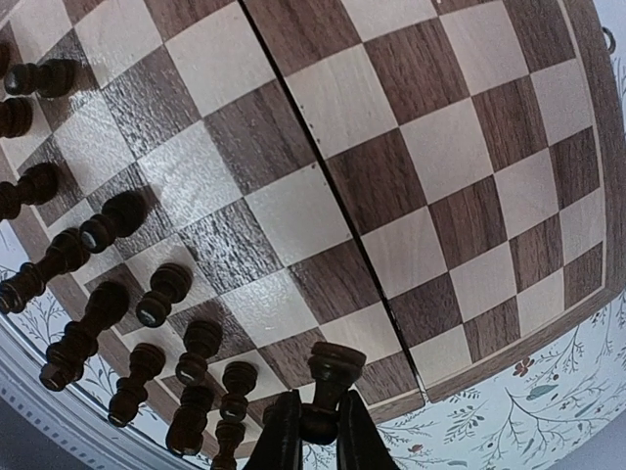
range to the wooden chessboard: 4.5 in
